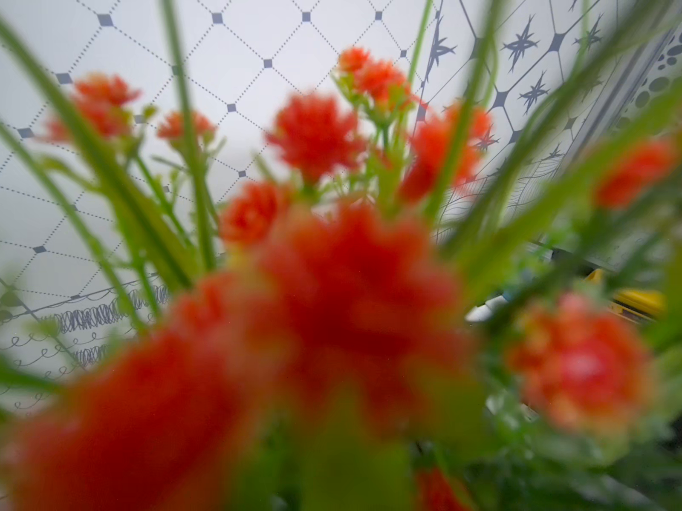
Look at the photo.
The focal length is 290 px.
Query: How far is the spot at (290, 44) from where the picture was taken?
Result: Depth: 23.1 centimeters.
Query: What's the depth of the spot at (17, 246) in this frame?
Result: 20.9 centimeters, roughly.
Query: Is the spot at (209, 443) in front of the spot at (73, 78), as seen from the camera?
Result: Yes
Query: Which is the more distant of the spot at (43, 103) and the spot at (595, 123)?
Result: It would be the spot at (595, 123).
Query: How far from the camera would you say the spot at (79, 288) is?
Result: The spot at (79, 288) sits about 25.0 centimeters away.
